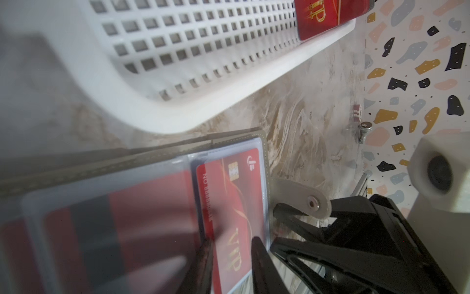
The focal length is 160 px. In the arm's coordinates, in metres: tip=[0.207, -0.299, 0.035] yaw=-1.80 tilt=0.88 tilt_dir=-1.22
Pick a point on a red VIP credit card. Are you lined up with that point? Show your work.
Red VIP credit card: pixel (234, 203)
Where the gripper would land if lowered vertically: (215, 236)
Offset right in the image ≈ 0.017 m
Offset up in the image ≈ 0.016 m
Image right, in the arm's axes = (cos(yaw), sin(yaw)) = (cos(-1.80), sin(-1.80)) = (-0.227, -0.974)
Image up, in the arm's axes = (-sin(yaw), cos(yaw)) = (0.974, -0.227)
Move = offset right × image right + offset up × image up = 0.017 × (-0.227, -0.974) + 0.016 × (0.974, -0.227) = (0.012, -0.020) m
New position = tip + move = (0.207, -0.299) + (0.012, -0.020) = (0.219, -0.319) m
Distance to move = √(0.012² + (-0.020)²) = 0.023 m
Lined up (within 0.02 m)? 0.023 ≥ 0.02, so no
